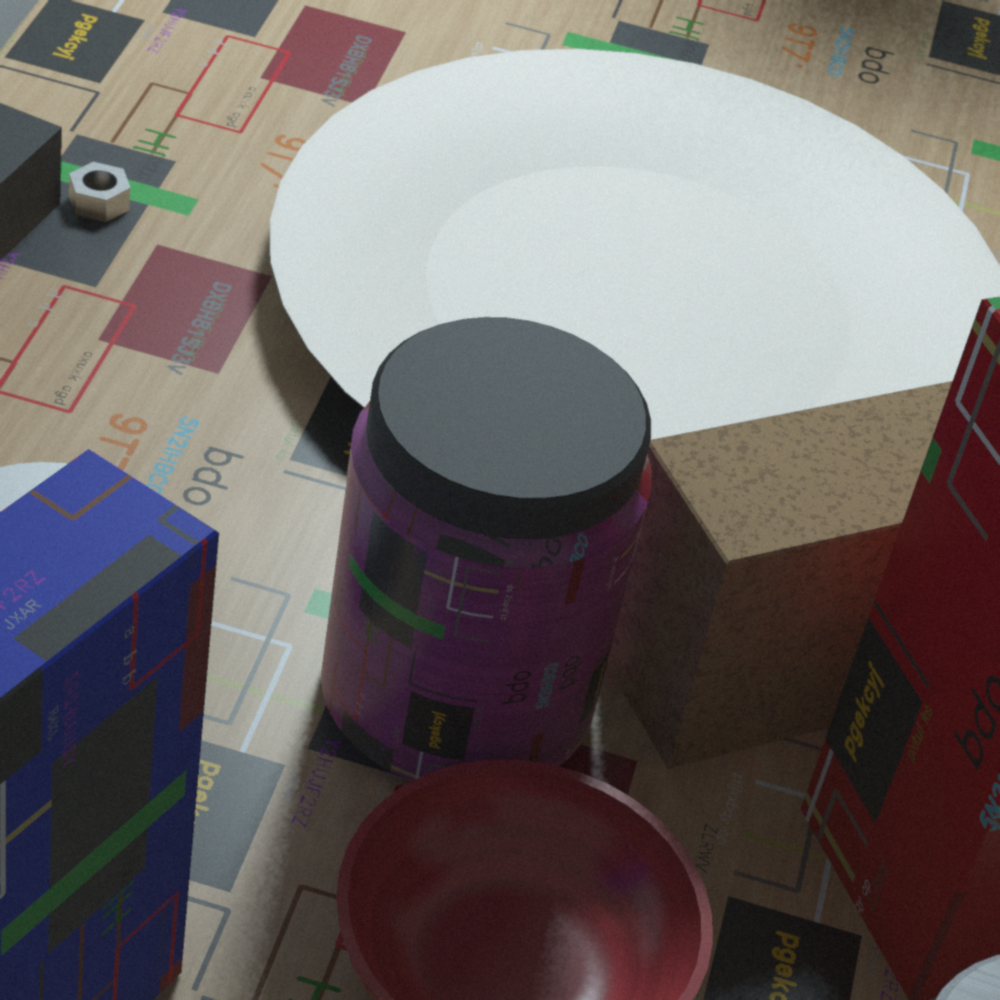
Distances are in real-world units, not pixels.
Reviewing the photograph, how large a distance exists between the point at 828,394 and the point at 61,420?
0.261 metres

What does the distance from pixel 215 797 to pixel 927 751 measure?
198 millimetres

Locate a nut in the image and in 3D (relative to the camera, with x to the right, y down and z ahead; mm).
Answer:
(99, 191), at (-141, -108, 857)

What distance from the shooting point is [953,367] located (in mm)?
847

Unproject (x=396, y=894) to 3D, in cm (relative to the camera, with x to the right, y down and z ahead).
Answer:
(-2.8, 10.6, 65.7)

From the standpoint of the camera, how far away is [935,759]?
632 mm

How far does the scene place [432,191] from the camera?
88.9cm

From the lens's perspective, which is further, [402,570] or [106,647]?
[402,570]

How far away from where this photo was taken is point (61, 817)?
533 millimetres

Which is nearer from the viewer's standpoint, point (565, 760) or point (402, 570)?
point (402, 570)

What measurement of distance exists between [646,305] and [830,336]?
6.6cm

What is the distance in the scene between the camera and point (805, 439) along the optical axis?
27.40 inches

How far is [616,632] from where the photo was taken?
729 millimetres

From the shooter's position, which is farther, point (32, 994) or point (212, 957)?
point (212, 957)

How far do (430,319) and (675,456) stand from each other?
181mm

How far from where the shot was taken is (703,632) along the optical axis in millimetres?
676

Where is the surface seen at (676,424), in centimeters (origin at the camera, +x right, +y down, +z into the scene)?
(5.9, -2.5, 82.0)

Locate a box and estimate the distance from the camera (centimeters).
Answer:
(764,569), 66.4 centimeters

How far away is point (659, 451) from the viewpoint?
0.684 m
